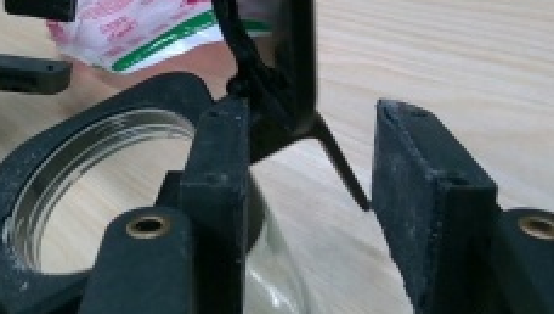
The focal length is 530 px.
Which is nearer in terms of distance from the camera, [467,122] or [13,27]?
[467,122]

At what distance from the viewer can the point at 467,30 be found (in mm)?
266

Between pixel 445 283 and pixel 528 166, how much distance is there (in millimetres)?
143

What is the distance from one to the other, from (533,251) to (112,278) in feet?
0.166

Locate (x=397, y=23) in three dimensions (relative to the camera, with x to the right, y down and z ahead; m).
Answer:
(0.066, -0.074, 0.287)

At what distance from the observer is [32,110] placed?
33.8 cm

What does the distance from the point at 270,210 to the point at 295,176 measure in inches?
0.80

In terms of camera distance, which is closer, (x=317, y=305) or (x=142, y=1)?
(x=317, y=305)

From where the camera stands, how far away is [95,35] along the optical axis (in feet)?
1.029

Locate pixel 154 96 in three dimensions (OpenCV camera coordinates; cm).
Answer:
(-3.8, -1.9, 16.3)

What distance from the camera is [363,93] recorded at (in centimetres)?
25.7

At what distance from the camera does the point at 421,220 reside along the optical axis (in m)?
0.082

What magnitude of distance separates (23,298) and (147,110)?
0.239ft

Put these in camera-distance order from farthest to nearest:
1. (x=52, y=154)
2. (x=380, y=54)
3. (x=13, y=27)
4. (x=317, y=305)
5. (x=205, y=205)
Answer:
1. (x=13, y=27)
2. (x=380, y=54)
3. (x=317, y=305)
4. (x=52, y=154)
5. (x=205, y=205)

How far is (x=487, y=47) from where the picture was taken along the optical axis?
254 mm

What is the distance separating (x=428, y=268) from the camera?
0.081m

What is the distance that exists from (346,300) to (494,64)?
0.435 feet

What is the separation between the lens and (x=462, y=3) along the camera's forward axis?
11.06 inches

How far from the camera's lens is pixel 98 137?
6.63 inches

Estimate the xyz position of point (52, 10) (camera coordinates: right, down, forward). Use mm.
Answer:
(-134, -87, 305)

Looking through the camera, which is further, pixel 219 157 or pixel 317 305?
pixel 317 305

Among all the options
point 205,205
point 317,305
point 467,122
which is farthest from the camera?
point 467,122

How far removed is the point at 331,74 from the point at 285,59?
0.562ft
